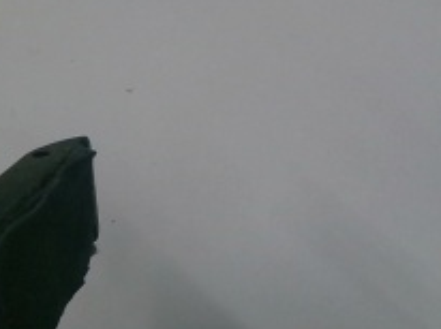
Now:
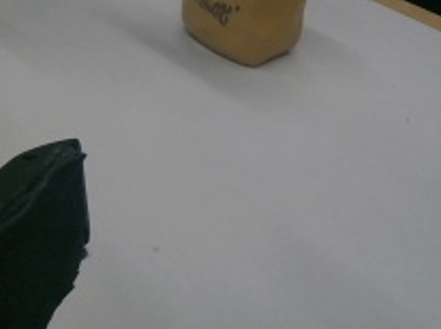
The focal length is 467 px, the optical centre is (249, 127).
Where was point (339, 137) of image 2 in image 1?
[323, 9]
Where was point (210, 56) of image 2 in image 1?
out of view
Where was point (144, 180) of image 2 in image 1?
[117, 29]
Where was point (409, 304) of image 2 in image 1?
[383, 160]
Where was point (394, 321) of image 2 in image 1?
[367, 173]
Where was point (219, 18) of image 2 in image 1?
out of view
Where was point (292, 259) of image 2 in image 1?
[269, 113]
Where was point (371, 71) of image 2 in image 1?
out of view
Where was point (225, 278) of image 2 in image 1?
[201, 124]
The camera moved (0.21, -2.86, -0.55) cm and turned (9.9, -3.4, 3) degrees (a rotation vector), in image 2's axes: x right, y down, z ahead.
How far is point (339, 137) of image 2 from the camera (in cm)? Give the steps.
In image 1: (323, 9)
Lens distortion: small
Without the rotation = (323, 9) rotated by (-9.9, 3.4, -3) degrees = (345, 87)
Parallax in y = 87 - 137 = -50 px
Pixels from centre = 87 - 127 = -40 px
Depth = (focal length * move down - pixels from centre * move ahead) / parallax = (467 * (-2.86) - (-40) * (-0.55)) / (-50) = (-1335.62 - 22) / (-50) = -1357.62 / (-50) = 27.2 cm
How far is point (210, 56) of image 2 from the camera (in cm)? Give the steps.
In image 1: out of view, so can't triangulate
Depth: about 31.4 cm
